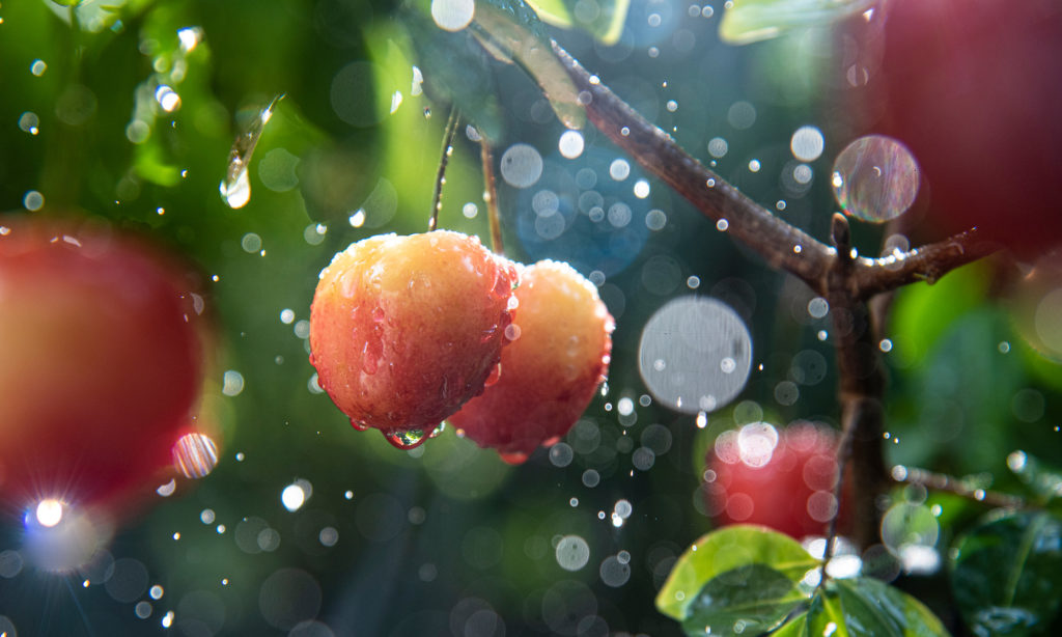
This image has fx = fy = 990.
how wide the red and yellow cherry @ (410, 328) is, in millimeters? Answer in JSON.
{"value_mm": 25}
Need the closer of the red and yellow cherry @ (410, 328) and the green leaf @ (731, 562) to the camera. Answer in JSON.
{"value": "red and yellow cherry"}
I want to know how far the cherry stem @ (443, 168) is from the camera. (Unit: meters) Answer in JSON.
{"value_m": 0.124}
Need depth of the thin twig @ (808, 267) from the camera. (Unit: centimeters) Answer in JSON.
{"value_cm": 11.8}
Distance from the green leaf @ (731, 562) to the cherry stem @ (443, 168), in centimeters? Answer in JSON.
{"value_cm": 6.6}
